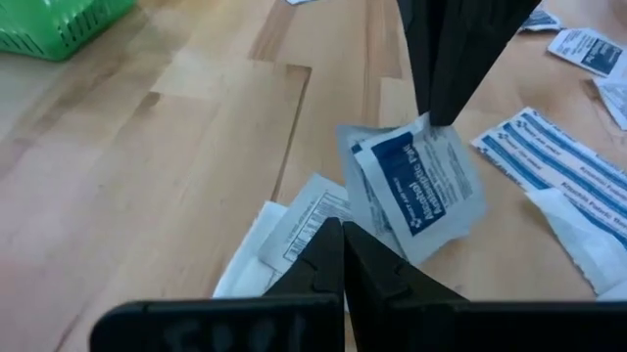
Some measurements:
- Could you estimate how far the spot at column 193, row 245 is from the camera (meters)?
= 0.126
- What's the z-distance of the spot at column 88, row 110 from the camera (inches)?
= 6.6
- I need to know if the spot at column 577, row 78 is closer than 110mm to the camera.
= Nope
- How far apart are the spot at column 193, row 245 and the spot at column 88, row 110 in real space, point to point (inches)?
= 4.1
